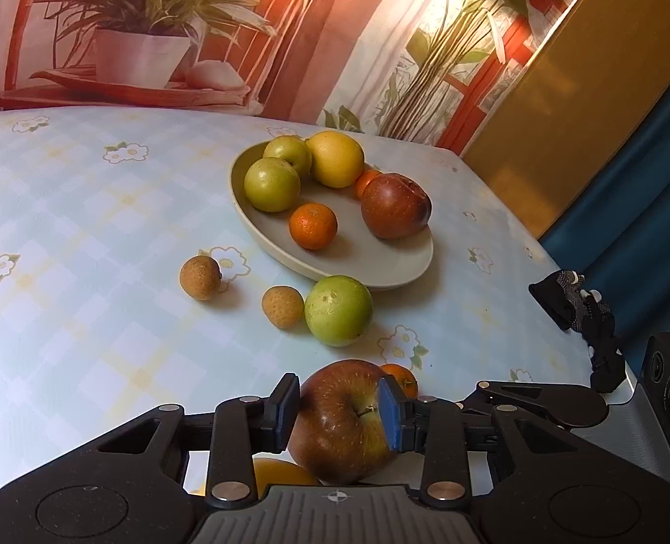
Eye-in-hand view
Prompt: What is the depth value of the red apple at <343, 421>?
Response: 14.2cm.

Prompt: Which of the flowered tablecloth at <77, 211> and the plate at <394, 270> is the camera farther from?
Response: The plate, it's more distant.

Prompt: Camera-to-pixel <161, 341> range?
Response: Its depth is about 19.4cm.

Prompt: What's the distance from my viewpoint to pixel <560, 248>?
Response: Estimated at 81.9cm.

